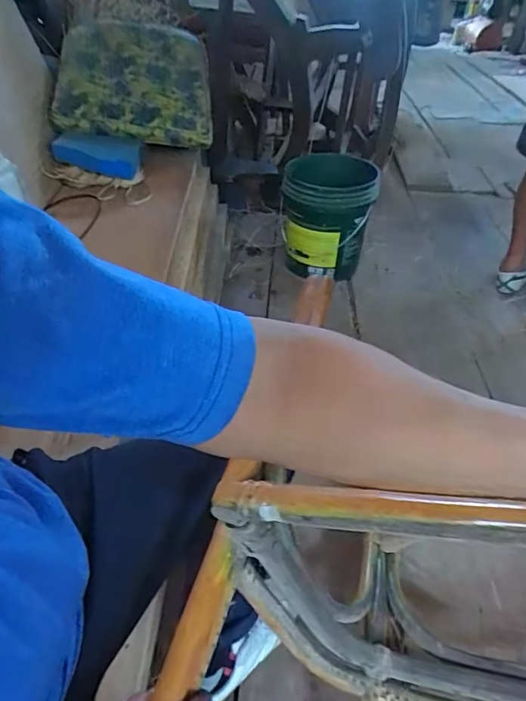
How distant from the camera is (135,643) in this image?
65.1cm

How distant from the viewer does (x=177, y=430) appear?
0.253 metres

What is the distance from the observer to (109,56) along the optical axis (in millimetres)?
1446

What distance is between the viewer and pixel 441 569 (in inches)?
34.77

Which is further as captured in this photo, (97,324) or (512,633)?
(512,633)

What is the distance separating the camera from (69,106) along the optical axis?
4.497 ft

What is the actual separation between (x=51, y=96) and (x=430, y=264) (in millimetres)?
1228

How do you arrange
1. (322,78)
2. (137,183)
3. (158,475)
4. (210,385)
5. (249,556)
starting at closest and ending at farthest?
1. (210,385)
2. (249,556)
3. (158,475)
4. (137,183)
5. (322,78)

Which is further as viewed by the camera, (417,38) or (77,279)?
(417,38)

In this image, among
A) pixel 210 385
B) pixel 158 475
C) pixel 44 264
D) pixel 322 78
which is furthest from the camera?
pixel 322 78

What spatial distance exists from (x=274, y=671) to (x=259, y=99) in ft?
6.533

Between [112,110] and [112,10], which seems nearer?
[112,110]

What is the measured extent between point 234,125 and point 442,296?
148.5cm

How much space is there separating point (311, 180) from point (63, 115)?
0.728 m

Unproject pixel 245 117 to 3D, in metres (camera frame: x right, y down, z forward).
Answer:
(-0.087, -1.137, 2.371)

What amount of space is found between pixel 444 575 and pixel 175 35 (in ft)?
5.453

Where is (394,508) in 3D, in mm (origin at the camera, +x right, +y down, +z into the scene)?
(103, 125, 383)

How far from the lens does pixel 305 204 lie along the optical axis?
142.4cm

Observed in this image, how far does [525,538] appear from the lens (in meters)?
0.339

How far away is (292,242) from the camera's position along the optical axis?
155.8 cm

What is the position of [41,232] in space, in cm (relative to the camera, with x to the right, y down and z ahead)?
(-10.0, -5.4, 22.1)

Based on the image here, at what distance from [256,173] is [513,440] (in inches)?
59.73

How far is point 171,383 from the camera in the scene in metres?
0.237
